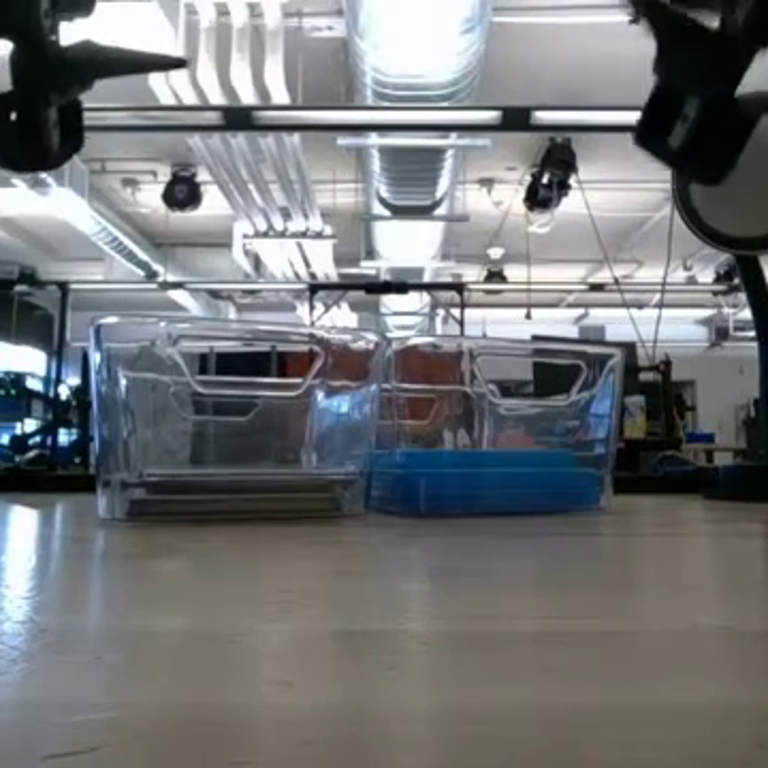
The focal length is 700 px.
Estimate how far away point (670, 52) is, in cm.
33.7
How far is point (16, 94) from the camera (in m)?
0.398
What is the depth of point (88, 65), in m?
0.377
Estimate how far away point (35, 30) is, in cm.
38.6
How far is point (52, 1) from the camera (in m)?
0.421
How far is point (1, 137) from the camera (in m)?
0.396
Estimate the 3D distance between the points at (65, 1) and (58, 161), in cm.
10.0
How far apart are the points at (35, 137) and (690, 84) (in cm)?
34.8
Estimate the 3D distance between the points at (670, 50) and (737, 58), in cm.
4.4
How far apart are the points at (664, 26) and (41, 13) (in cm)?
32.6
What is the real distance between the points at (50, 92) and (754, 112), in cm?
35.9
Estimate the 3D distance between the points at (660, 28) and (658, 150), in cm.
5.6
